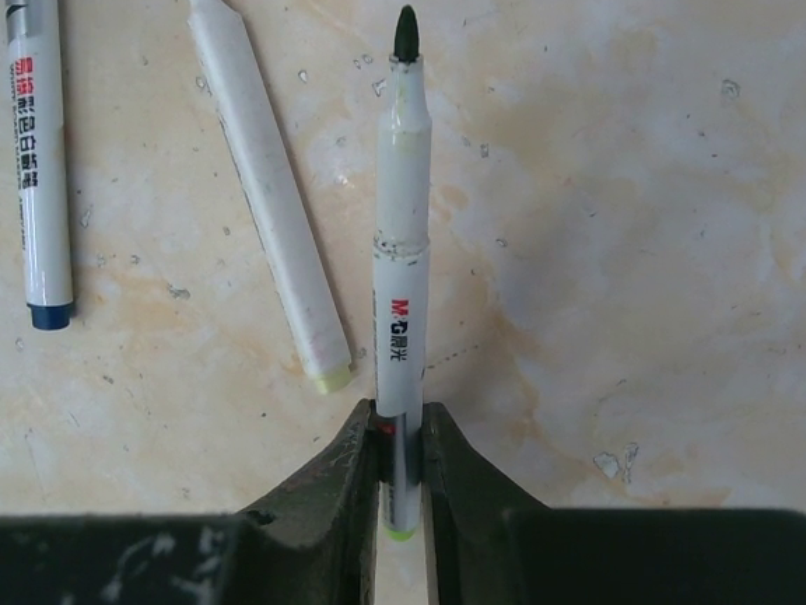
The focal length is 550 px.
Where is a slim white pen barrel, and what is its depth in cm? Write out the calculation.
Position in the image: (218, 28)
Opposite edges: (246, 196), (294, 180)
Size in pixels = sqrt((294 - 246)^2 + (196 - 180)^2) = 51 px
Physical size ≈ 1.2 cm
Distance from the camera = focal length * physical size / size in pixels = 550 * 1.2 / 51 = 12.9 cm
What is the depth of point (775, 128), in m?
0.121
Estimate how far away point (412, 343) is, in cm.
11.1
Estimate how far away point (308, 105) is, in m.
0.132
